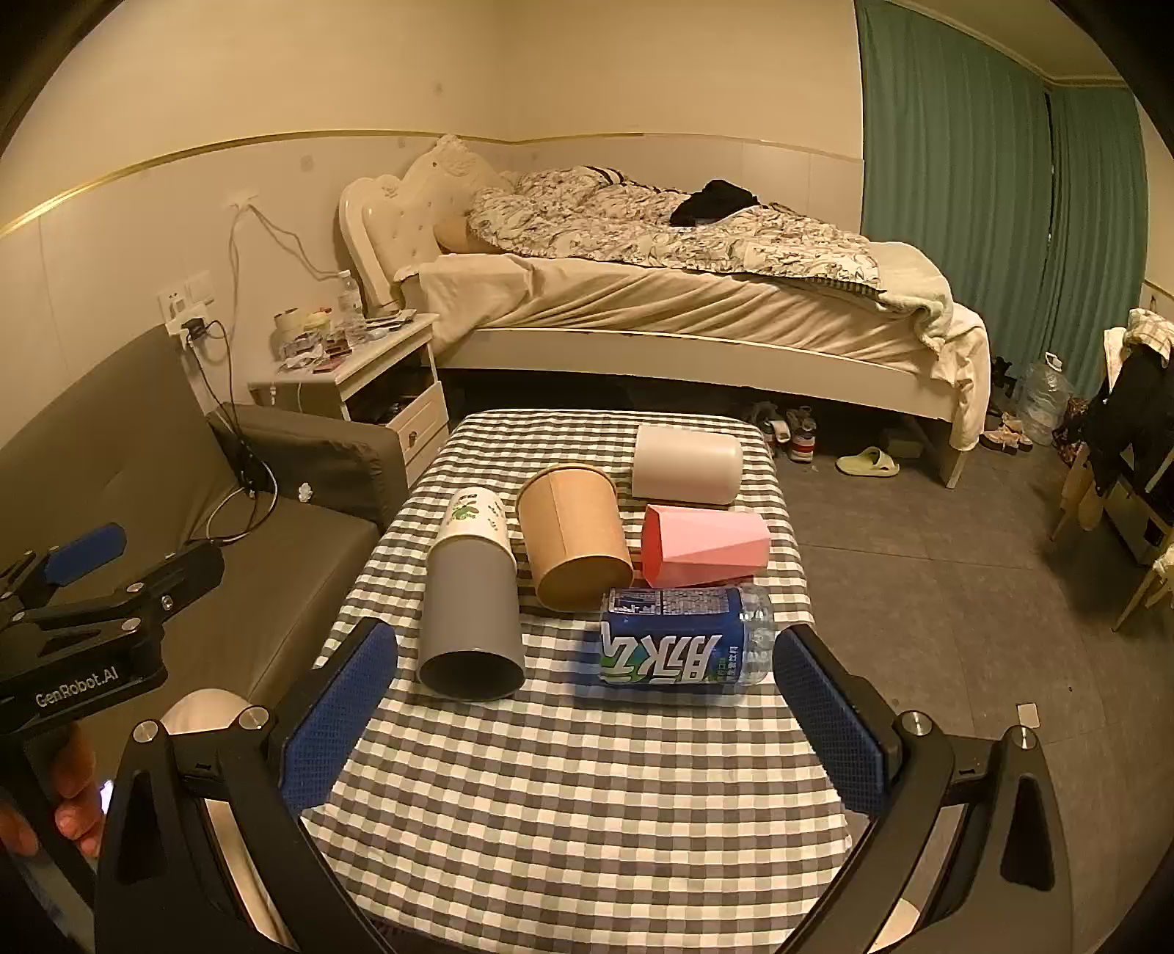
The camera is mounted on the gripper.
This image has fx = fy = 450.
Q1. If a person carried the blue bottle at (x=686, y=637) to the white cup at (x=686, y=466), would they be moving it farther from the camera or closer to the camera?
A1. farther

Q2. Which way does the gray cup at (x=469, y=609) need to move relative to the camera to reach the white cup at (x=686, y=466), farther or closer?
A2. farther

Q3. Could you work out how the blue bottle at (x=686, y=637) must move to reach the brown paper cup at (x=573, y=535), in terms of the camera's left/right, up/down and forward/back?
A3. 6.8cm to the left, 5.6cm up and 5.8cm forward

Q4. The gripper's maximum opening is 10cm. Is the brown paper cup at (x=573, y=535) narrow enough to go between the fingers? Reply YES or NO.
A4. YES

